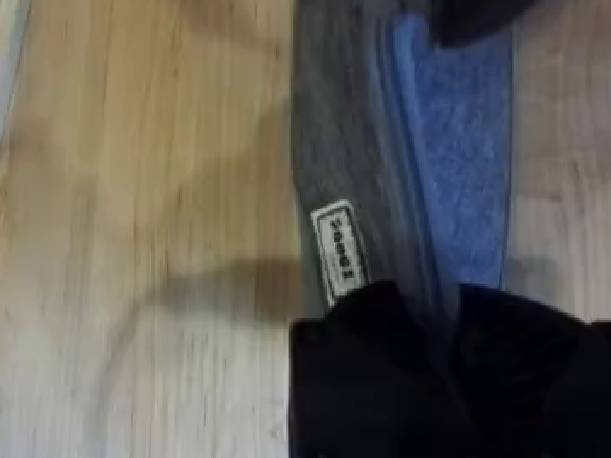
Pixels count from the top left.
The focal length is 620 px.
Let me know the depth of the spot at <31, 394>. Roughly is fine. The depth is 11 inches.
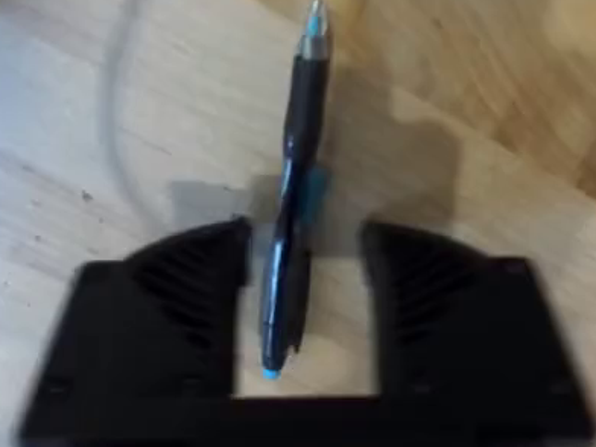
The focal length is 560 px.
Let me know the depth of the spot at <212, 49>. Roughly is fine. The depth is 7 inches.
